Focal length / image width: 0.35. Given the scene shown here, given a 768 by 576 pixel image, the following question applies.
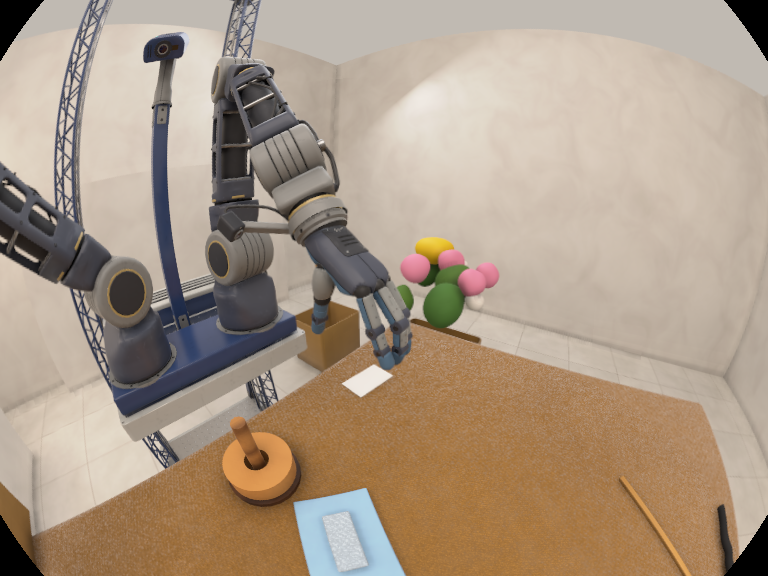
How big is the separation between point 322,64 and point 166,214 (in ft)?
10.419

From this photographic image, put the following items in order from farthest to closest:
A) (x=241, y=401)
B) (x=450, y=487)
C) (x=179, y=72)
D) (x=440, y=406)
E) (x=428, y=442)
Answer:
(x=179, y=72) → (x=241, y=401) → (x=440, y=406) → (x=428, y=442) → (x=450, y=487)

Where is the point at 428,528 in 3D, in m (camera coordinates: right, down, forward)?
(0.054, 0.292, 0.230)

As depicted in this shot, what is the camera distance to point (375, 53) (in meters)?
2.216

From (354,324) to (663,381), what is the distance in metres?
2.576

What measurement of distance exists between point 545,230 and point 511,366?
1876 mm

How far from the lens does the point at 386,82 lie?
228.9 cm

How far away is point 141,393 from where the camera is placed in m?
0.296

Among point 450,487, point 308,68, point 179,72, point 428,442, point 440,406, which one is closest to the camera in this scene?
point 450,487

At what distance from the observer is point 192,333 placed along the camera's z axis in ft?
1.544

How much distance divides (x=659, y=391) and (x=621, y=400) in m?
1.838

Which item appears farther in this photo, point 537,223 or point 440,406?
point 537,223

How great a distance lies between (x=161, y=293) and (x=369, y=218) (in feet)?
8.279

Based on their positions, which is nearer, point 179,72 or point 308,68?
point 179,72

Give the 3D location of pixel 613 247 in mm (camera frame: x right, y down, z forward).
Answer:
(1871, -330, 1611)

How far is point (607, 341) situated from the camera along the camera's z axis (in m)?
1.802

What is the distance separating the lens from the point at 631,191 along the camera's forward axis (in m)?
1.385

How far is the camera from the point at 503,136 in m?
1.886

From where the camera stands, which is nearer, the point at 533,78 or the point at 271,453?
the point at 271,453

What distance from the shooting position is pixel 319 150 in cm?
25.3

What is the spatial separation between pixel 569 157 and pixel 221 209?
234.4cm

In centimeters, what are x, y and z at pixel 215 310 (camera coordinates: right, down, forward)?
(-48.1, 6.4, 66.2)

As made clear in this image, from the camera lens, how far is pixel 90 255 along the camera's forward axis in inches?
8.61
